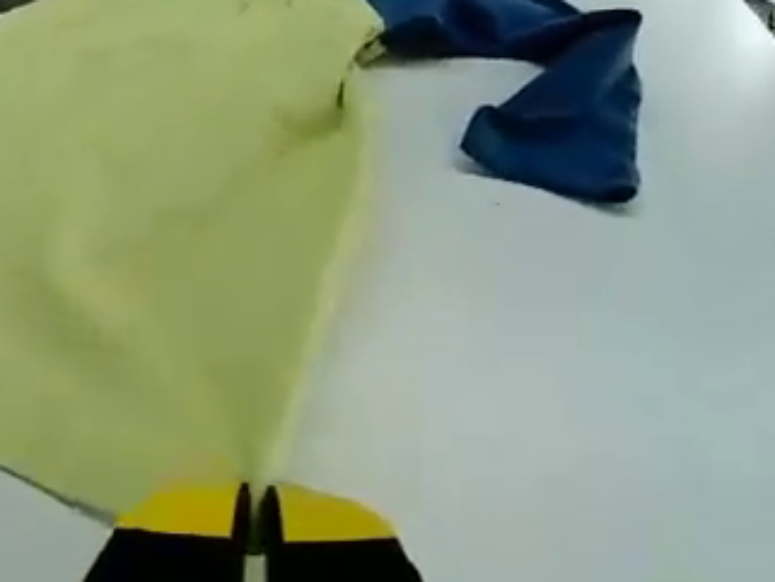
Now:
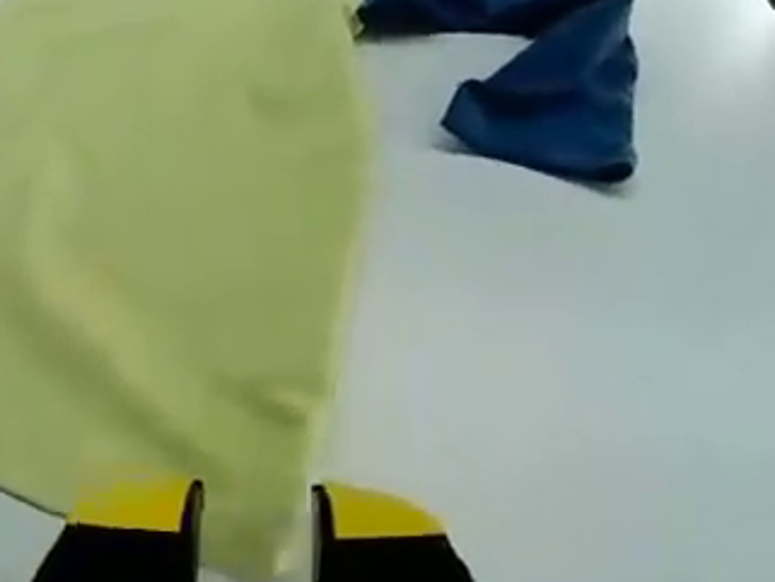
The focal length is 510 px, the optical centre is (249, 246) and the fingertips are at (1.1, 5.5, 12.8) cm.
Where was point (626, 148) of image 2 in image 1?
[630, 170]
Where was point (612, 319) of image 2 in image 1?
[616, 332]
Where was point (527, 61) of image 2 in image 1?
[539, 88]
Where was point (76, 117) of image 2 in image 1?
[105, 126]
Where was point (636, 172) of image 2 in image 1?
[639, 193]
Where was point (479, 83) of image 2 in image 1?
[494, 108]
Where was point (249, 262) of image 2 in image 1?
[274, 271]
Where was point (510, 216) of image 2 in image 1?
[522, 234]
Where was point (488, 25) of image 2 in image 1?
[501, 51]
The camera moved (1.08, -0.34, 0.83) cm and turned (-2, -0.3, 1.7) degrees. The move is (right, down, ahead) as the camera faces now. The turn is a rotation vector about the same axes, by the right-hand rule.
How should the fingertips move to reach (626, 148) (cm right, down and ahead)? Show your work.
Match in image 1: (630, 170)
Lens distortion: too large to triangulate
Depth by eye ≈ 17.0 cm
Right of the camera ≈ 16.0 cm
Down from the camera ≈ -4.2 cm
Offset = (right, down, depth) - fingertips = (16.0, -4.2, 17.0) - (1.1, 5.5, 12.8) = (14.9, -9.7, 4.2) cm
Would the fingertips close on that exact spot? no
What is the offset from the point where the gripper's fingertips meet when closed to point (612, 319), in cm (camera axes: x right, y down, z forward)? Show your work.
Match in image 1: (616, 332)
Lens distortion: too large to triangulate
Depth by eye ≈ 13.8 cm
Right of the camera ≈ 12.1 cm
Down from the camera ≈ 2.5 cm
Offset = (right, down, depth) - fingertips = (12.1, 2.5, 13.8) - (1.1, 5.5, 12.8) = (11.0, -3.0, 1.0) cm
Would the fingertips close on that exact spot? no
